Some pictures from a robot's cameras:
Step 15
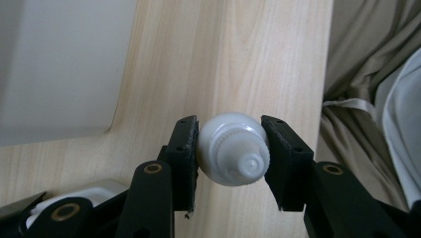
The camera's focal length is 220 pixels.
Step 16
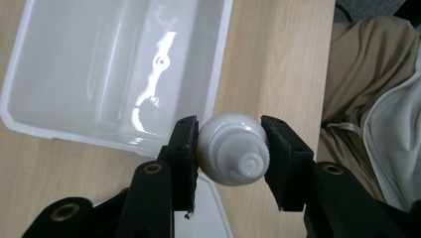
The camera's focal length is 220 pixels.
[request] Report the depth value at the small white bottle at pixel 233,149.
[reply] around 8.0 cm
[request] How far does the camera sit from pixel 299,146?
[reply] around 7.6 cm
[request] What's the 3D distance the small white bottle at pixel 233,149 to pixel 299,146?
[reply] around 2.3 cm
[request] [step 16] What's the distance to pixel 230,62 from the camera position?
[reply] around 30.7 cm
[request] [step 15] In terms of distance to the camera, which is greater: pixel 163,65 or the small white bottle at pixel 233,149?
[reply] pixel 163,65
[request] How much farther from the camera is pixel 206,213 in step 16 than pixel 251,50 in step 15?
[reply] 9.4 cm
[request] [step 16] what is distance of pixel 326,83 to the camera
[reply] around 39.4 cm
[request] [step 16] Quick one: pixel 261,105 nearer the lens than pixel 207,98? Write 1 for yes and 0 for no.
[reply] 0
